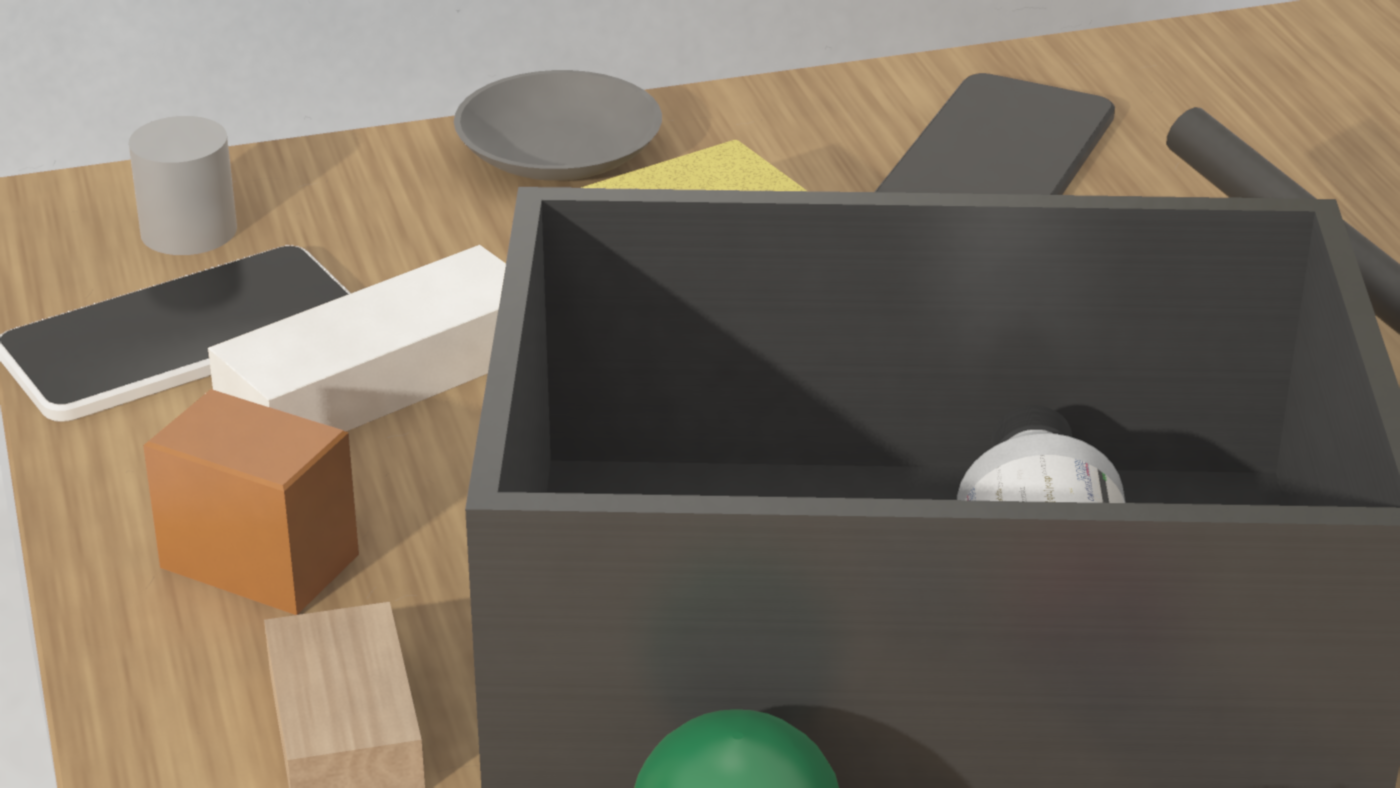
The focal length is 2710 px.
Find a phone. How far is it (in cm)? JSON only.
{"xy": [1003, 140], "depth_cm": 126.1}
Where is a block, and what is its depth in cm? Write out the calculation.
Pixel: (252, 500)
Edges: (146, 468), (356, 534)
Size in the image = sqrt((356 - 146)**2 + (534 - 468)**2) = 220 px
Real size ~ 8.0 cm
Depth = focal length * real size / size in the image = 2710 * 8.0 / 220 = 98.5 cm
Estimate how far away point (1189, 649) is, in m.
0.86
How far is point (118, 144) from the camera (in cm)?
144.9
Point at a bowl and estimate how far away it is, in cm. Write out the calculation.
Pixel: (558, 123)
Edges: (454, 125), (659, 125)
Size in the image = 659 - 454 = 205 px
Real size ~ 9.5 cm
Depth = focal length * real size / size in the image = 2710 * 9.5 / 205 = 125.6 cm
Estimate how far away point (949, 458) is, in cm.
105.1
